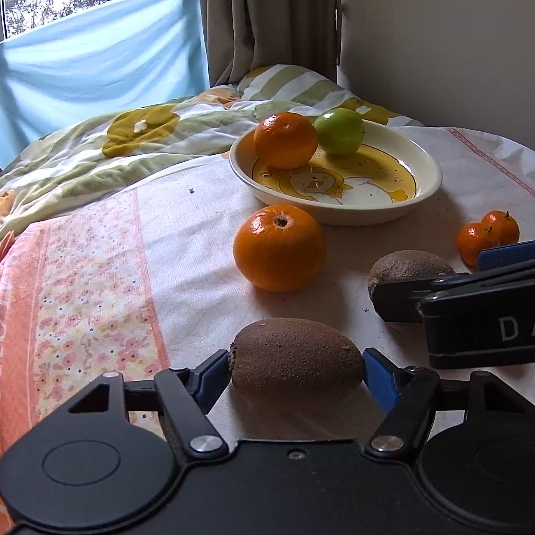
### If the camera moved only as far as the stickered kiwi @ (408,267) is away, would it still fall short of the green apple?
yes

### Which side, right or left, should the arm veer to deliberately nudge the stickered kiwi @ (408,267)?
right

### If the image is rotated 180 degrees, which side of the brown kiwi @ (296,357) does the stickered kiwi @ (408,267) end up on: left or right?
left

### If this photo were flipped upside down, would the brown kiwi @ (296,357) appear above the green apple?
yes

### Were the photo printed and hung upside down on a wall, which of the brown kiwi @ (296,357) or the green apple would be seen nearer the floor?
the green apple

